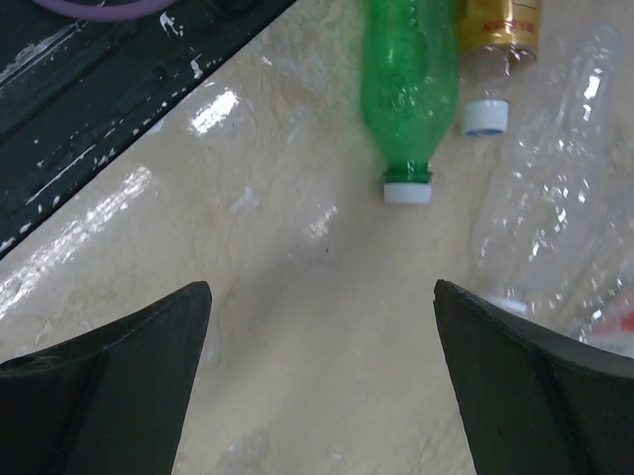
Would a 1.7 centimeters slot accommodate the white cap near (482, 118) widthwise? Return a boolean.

false

